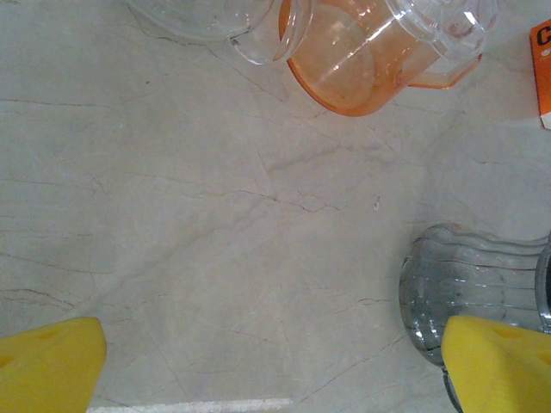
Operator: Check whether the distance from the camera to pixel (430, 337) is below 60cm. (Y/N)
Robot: Y.
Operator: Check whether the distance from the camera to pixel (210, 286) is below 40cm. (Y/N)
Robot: Y.
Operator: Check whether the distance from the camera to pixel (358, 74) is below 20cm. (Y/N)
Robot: N.
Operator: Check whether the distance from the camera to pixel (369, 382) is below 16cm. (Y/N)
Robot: N.
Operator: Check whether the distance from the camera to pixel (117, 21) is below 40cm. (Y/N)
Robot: Y.
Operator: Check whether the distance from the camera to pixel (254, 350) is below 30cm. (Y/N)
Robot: Y.
